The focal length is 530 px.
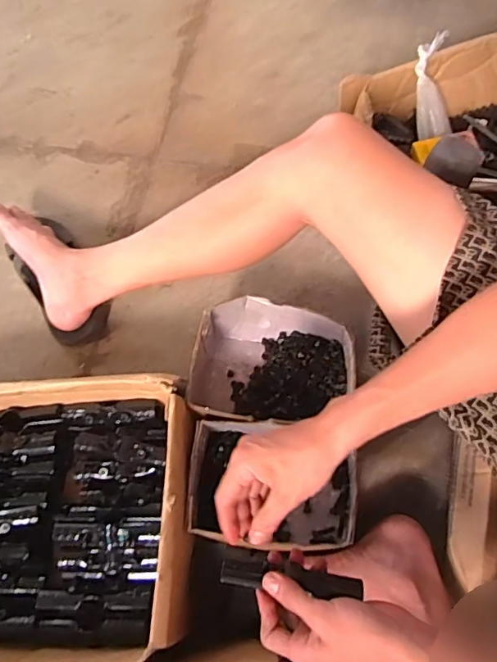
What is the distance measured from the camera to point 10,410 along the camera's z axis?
696 mm

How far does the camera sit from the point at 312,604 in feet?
1.414

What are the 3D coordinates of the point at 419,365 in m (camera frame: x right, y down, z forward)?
(0.144, 0.030, 0.441)

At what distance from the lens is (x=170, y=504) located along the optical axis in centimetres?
57.7

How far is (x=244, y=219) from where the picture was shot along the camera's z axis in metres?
0.641

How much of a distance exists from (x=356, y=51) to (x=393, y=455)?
0.741m

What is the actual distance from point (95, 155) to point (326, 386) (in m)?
0.588

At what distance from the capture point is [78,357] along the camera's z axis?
79.4cm

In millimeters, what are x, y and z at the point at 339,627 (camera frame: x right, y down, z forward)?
(73, 239, 416)

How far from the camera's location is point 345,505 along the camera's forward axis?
675mm

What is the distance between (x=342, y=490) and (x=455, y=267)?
332mm

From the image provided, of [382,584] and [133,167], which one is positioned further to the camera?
[133,167]

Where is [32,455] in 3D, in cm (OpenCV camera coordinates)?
(-27.2, 15.9, 66.6)

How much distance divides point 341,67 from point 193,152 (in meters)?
0.315

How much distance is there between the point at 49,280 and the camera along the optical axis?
2.501 feet

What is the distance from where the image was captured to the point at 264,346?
0.773m

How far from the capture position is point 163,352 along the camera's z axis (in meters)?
0.786

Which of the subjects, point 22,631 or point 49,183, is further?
point 49,183

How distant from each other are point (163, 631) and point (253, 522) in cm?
16.7

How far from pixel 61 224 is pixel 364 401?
647 millimetres

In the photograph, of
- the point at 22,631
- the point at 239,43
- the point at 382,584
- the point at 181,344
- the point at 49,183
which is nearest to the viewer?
the point at 382,584

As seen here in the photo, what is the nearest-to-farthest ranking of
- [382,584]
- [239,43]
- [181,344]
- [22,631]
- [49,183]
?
[382,584] < [22,631] < [181,344] < [49,183] < [239,43]

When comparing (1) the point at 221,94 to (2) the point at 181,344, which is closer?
(2) the point at 181,344
